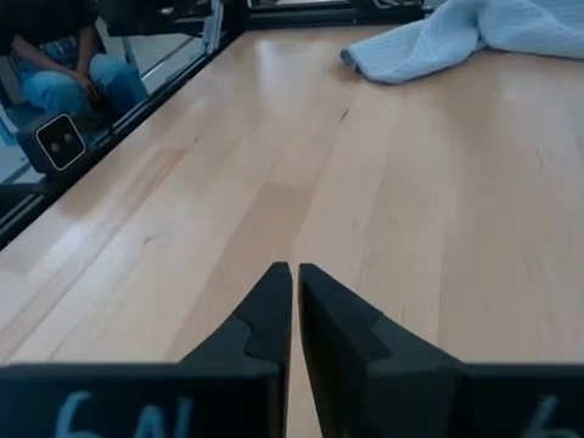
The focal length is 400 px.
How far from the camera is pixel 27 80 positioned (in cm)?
157.3

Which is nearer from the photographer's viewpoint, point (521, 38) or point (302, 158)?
point (302, 158)

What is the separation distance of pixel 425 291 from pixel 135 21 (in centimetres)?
75.4

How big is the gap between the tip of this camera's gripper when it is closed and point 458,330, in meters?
0.140

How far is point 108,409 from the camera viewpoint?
0.112 ft

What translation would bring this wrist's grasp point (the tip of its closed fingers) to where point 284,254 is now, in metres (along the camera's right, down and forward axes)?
(-0.008, 0.005, 0.158)

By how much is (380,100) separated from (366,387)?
1.295 feet

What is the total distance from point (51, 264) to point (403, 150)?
0.297 meters

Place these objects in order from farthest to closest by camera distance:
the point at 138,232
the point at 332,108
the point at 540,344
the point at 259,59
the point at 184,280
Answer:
the point at 259,59
the point at 332,108
the point at 138,232
the point at 184,280
the point at 540,344

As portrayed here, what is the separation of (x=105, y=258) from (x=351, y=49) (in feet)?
1.221

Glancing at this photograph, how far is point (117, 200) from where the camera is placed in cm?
33.6

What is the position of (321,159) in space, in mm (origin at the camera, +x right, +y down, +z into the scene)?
(25, -52, 350)

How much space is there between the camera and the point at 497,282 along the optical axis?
0.235 meters

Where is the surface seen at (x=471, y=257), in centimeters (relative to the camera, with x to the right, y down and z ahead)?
(10.9, 2.3, 25.1)

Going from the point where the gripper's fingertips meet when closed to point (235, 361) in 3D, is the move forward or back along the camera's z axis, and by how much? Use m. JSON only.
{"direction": "back", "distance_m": 0.052}

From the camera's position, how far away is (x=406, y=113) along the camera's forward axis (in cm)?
39.4

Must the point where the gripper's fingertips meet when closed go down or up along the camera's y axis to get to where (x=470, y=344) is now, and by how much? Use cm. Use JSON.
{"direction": "down", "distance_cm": 4.6}

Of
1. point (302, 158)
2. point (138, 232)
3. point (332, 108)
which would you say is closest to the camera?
point (138, 232)

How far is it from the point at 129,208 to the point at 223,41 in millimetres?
413

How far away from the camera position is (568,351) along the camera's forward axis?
0.201 meters

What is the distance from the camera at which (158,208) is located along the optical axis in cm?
32.1

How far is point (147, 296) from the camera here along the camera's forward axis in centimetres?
25.1

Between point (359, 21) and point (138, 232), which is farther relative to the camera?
point (359, 21)

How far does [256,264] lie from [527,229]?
0.578ft

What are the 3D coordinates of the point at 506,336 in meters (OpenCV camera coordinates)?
(0.109, 0.060, 0.210)

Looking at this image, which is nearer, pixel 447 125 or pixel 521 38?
pixel 447 125

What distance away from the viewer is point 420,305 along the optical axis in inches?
8.98
